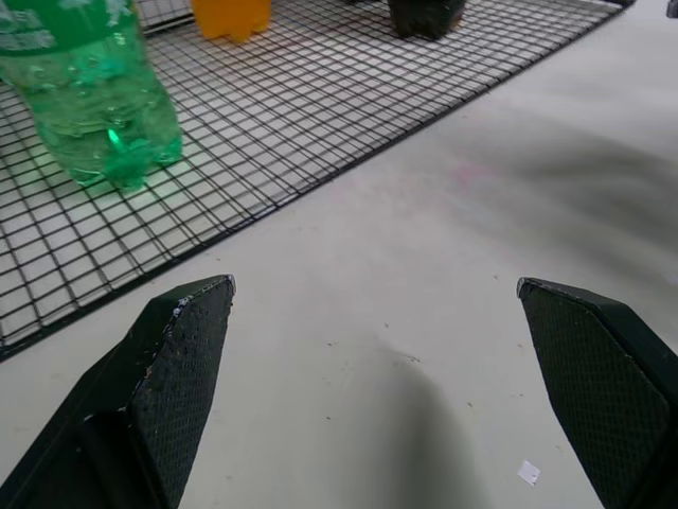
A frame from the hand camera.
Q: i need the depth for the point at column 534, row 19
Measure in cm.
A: roughly 33.2 centimetres
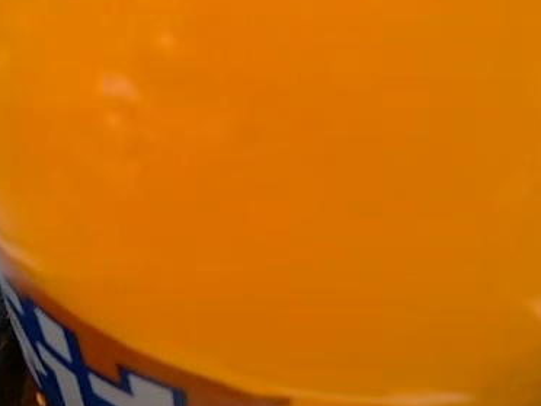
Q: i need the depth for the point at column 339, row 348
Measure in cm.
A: roughly 4.9 centimetres
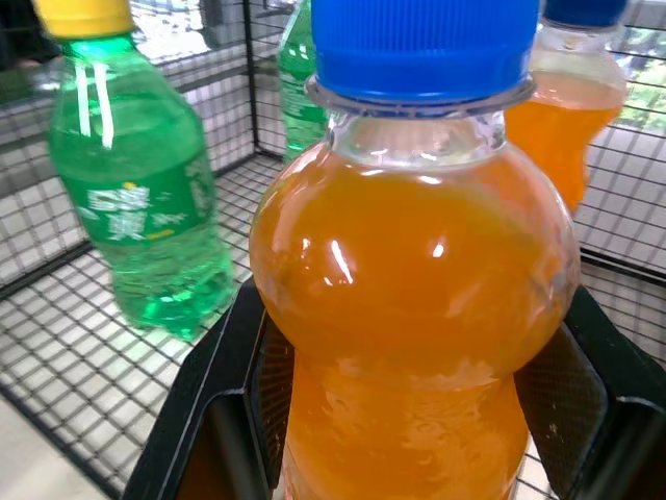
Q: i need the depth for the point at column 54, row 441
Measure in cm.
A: roughly 17.5 centimetres
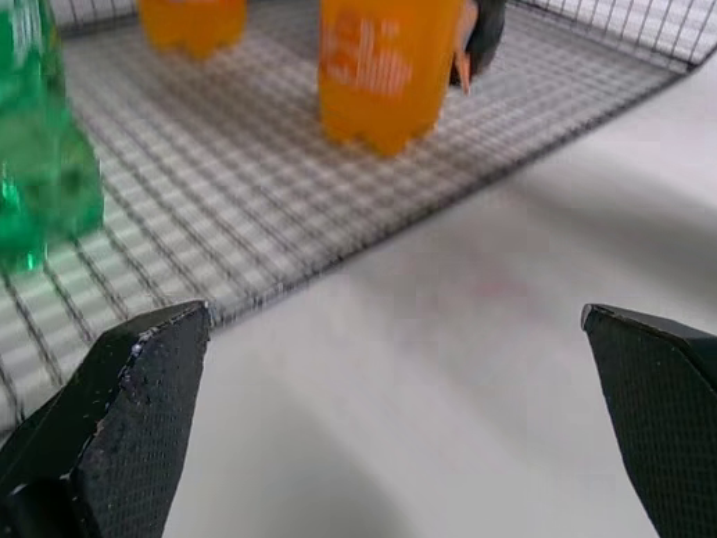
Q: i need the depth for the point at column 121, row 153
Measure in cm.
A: roughly 24.6 centimetres
